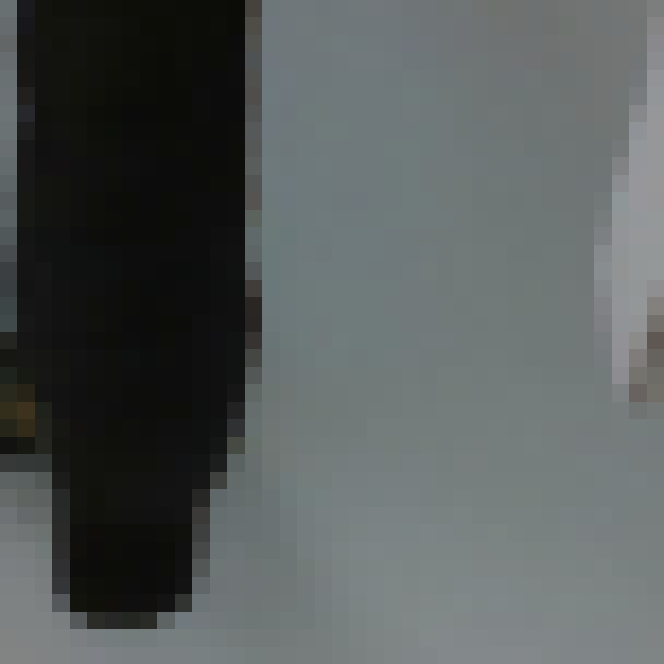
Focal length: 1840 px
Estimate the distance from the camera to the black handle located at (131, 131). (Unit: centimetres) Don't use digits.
twenty-one centimetres
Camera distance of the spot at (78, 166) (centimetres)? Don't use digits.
twenty-one centimetres
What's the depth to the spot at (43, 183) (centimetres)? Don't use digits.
twenty-two centimetres
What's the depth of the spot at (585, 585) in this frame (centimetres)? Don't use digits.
thirty-two centimetres
